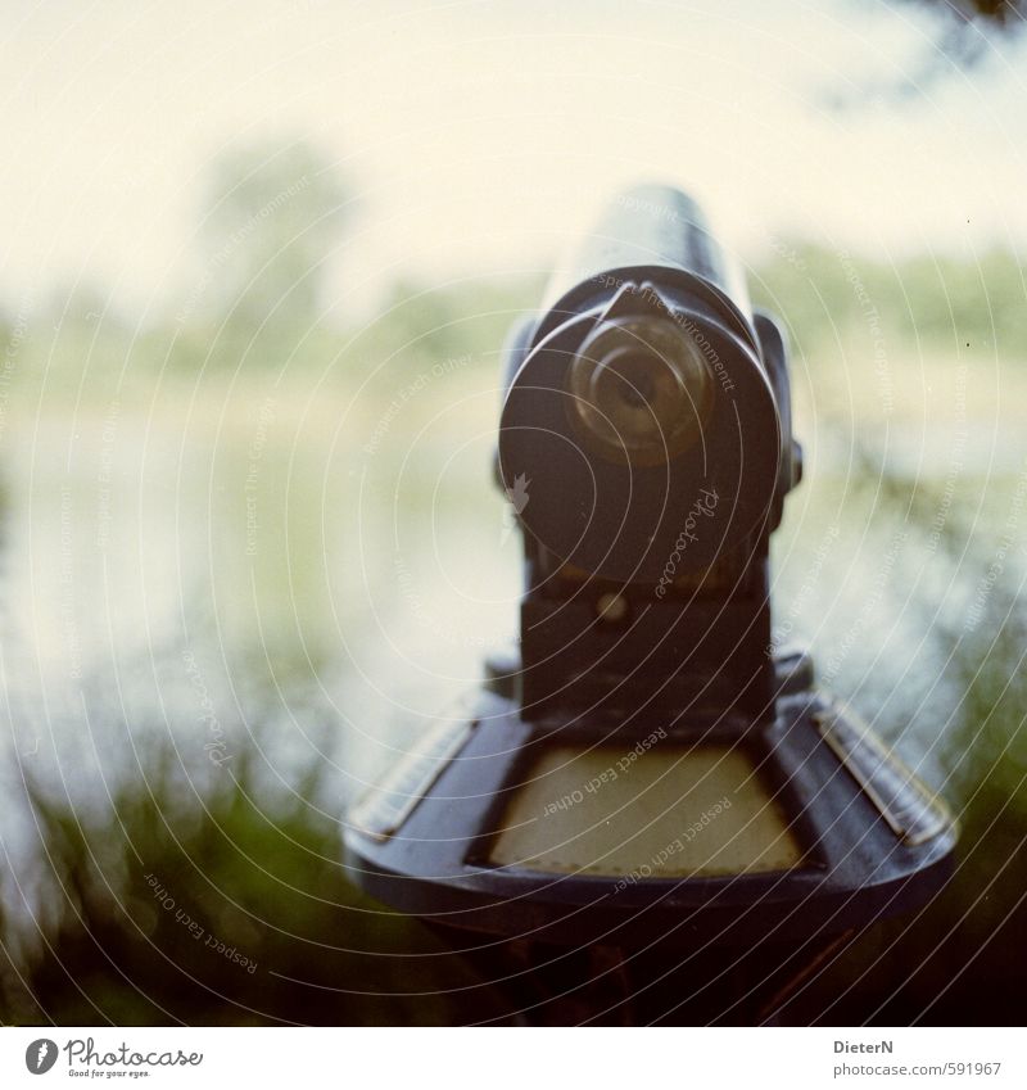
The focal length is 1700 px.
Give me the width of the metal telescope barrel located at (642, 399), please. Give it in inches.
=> roughly 5.5 in
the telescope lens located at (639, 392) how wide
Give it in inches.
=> 2.8 in or so.
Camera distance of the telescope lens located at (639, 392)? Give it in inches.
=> Close to 34.0 in.
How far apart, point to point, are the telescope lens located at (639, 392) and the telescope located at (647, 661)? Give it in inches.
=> I get 5.9 in.
